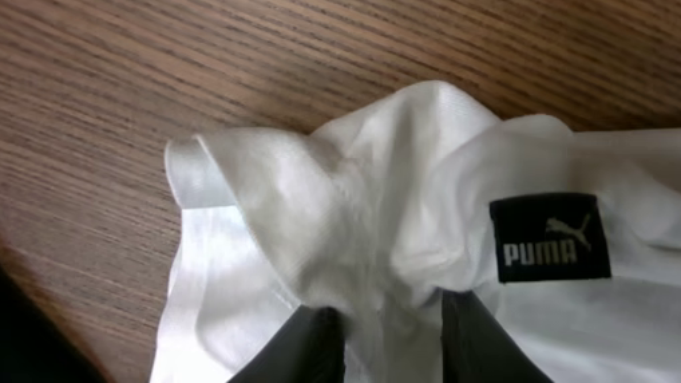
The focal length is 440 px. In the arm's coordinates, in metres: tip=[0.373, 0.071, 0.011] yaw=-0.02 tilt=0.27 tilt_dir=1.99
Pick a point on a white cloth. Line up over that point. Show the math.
White cloth: pixel (335, 216)
Where the gripper would land: (395, 282)
Error right in the image ≈ -0.014 m
Error up in the image ≈ 0.015 m
Image right, in the arm's axes = (cos(yaw), sin(yaw)) = (cos(-0.02), sin(-0.02)) = (1.000, -0.020)
Image up, in the arm's axes = (-sin(yaw), cos(yaw)) = (0.020, 1.000)
Move = error right × image right + error up × image up = -0.014 × (1.000, -0.020) + 0.015 × (0.020, 1.000) = (-0.014, 0.015) m
New position = tip + move = (0.373, 0.071) + (-0.014, 0.015) = (0.359, 0.086) m
Length of the move = √((-0.014)² + 0.015²) = 0.021 m
Lined up already (within 0.02 m)? 0.021 ≥ 0.02, so no
